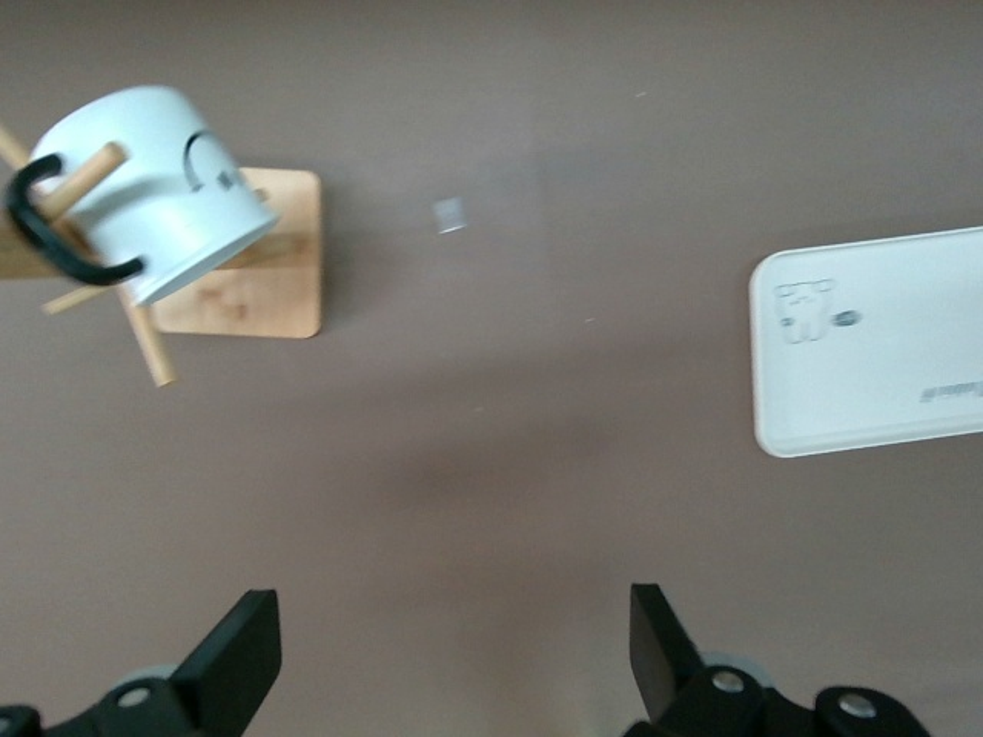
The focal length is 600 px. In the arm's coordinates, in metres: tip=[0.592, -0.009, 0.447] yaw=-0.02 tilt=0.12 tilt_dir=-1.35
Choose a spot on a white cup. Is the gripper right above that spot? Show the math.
White cup: at (178, 211)
Spot straight below the gripper: (473, 344)
Gap right in the picture: about -0.146 m
Gap up in the picture: about 0.117 m
Picture right, in the arm's axes = (cos(yaw), sin(yaw)) = (cos(-0.02), sin(-0.02)) = (1.000, -0.020)
Picture up, in the arm's axes = (-sin(yaw), cos(yaw)) = (0.020, 1.000)
Move = gap right * picture right + gap up * picture up = -0.146 * (1.000, -0.020) + 0.117 * (0.020, 1.000) = (-0.144, 0.120) m
Goal = tip + move = (0.592, -0.009) + (-0.144, 0.120) = (0.448, 0.111) m
Length of the move = sqrt((-0.144)^2 + 0.120^2) = 0.187 m
Lined up (within 0.02 m)? 0.187 >= 0.02, so no
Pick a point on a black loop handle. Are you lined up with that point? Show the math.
Black loop handle: at (25, 215)
Spot straight below the gripper: (473, 344)
Gap right in the picture: about -0.196 m
Gap up in the picture: about 0.114 m
Picture right, in the arm's axes = (cos(yaw), sin(yaw)) = (cos(-0.02), sin(-0.02)) = (1.000, -0.020)
Picture up, in the arm's axes = (-sin(yaw), cos(yaw)) = (0.020, 1.000)
Move = gap right * picture right + gap up * picture up = -0.196 * (1.000, -0.020) + 0.114 * (0.020, 1.000) = (-0.194, 0.118) m
Goal = tip + move = (0.592, -0.009) + (-0.194, 0.118) = (0.398, 0.109) m
Length of the move = sqrt((-0.194)^2 + 0.118^2) = 0.227 m
Lined up (within 0.02 m)? 0.227 >= 0.02, so no
